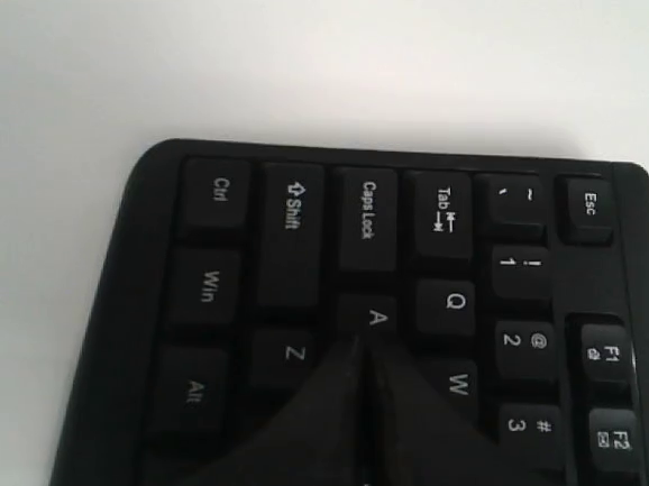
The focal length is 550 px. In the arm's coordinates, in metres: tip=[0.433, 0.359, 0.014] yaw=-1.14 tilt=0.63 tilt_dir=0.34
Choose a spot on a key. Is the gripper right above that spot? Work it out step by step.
Key: at (380, 318)
Spot straight below the gripper: (356, 401)
Gap right in the picture ≈ 0.003 m
Gap up in the picture ≈ 0.019 m
Picture right, in the arm's axes = (cos(yaw), sin(yaw)) = (cos(-1.14), sin(-1.14)) = (0.418, -0.909)
Picture up, in the arm's axes = (-sin(yaw), cos(yaw)) = (0.909, 0.418)
Move = gap right · picture right + gap up · picture up = 0.003 · (0.418, -0.909) + 0.019 · (0.909, 0.418) = (0.019, 0.005) m
Goal = tip + move = (0.433, 0.359) + (0.019, 0.005) = (0.452, 0.364) m
Distance to move = √(0.019² + 0.005²) = 0.01965 m
Lined up (within 0.02 m)? 0.01965 < 0.02, so yes
